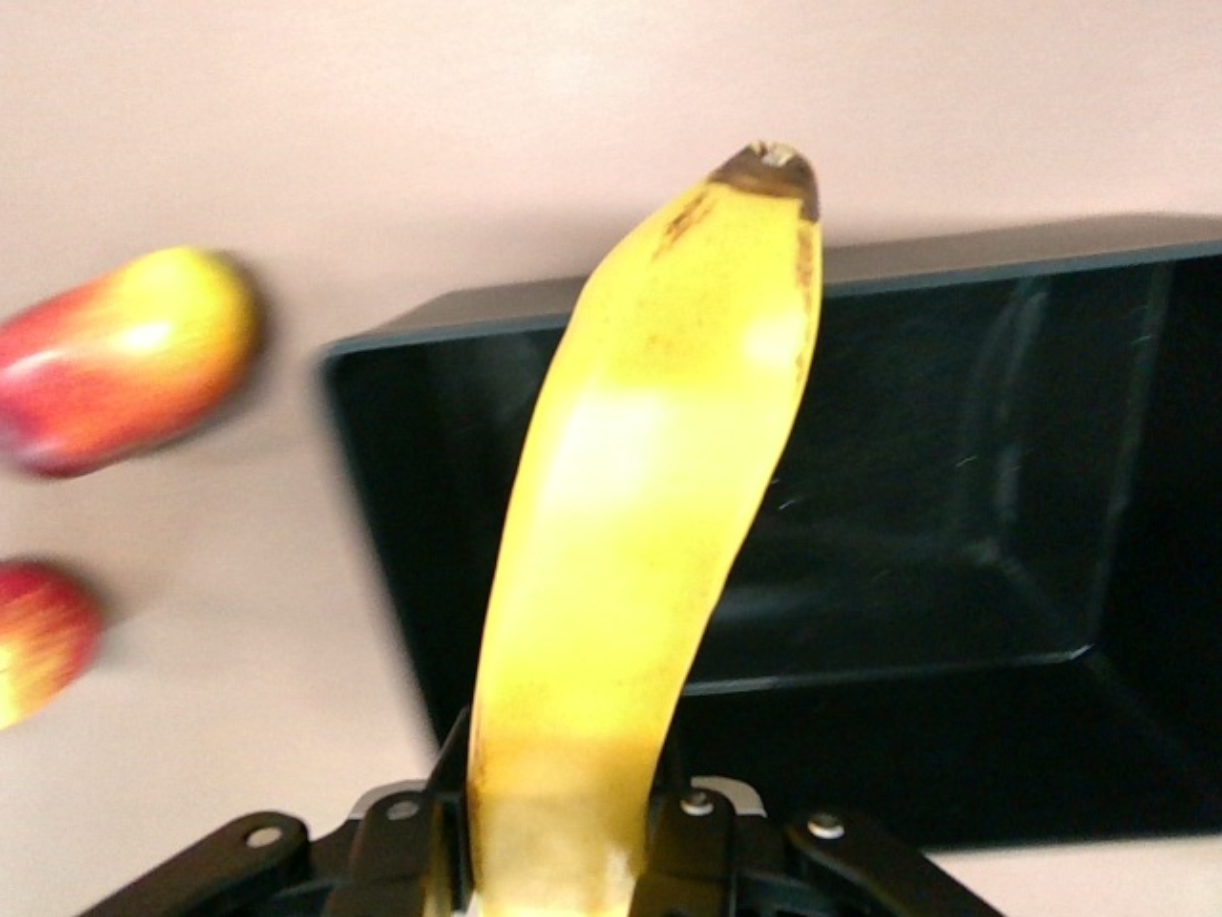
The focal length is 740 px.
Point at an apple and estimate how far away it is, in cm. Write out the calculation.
Location: (117, 363)
Edges: (86, 284), (158, 444)
Apparent span = sqrt((158 - 86)^2 + (444 - 284)^2) = 175 px
True span: about 6.1 cm
Distance = focal length * true span / apparent span = 740 * 6.1 / 175 = 25.8 cm
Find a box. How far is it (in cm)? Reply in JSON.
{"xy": [961, 644], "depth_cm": 37.3}
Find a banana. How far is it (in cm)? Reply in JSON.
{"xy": [676, 377], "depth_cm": 9.8}
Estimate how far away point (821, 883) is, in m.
0.101
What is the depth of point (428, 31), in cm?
26.2
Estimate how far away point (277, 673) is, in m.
0.389
